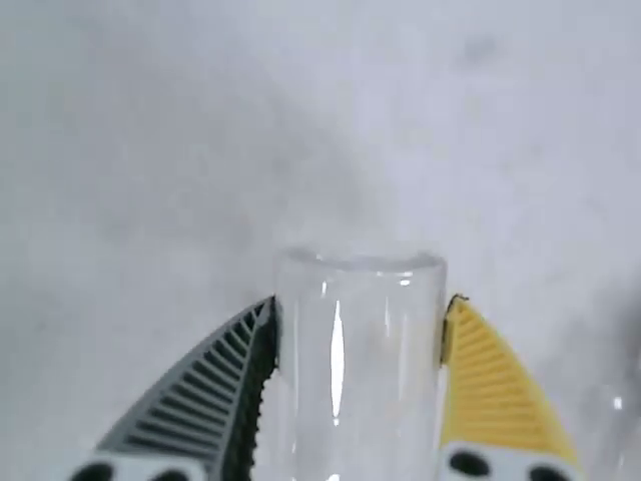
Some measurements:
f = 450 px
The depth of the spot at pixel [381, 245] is 17 cm.
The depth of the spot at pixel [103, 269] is 15 cm.
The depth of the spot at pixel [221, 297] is 16 cm.
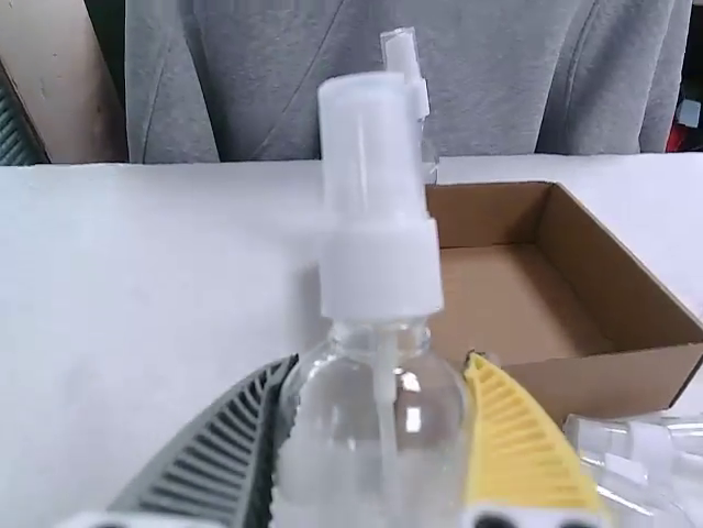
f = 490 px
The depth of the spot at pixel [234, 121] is 55 cm.
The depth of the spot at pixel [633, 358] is 26 cm.
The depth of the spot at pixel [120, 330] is 34 cm.
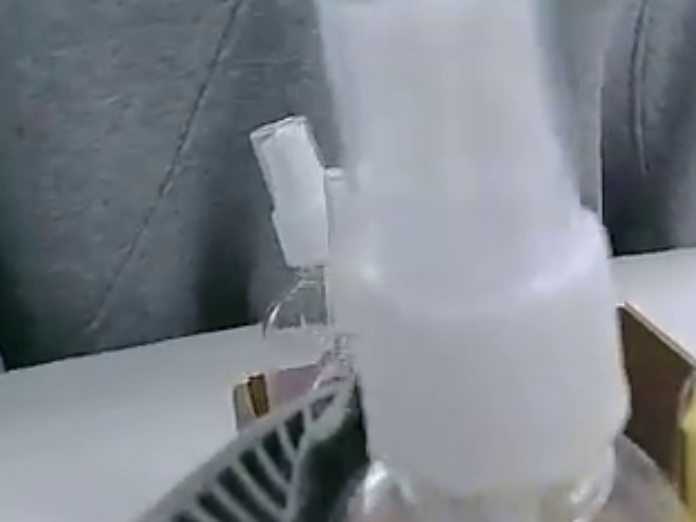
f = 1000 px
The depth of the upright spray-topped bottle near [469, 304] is 9 cm.
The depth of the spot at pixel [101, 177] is 48 cm.
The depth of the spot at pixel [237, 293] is 52 cm.
